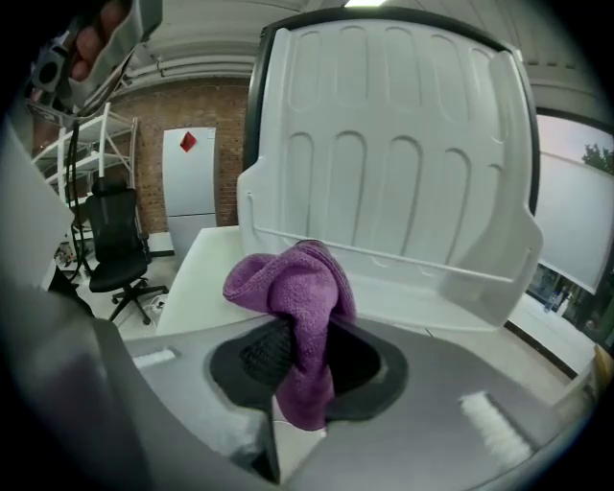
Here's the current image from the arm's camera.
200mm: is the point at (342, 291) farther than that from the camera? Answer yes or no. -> No.
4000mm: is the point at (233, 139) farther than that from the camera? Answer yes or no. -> No.
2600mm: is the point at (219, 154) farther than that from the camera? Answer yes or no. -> No.
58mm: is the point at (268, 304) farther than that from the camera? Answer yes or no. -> Yes.
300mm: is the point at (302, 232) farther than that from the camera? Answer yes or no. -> No.
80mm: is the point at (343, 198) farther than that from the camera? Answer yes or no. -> Yes.
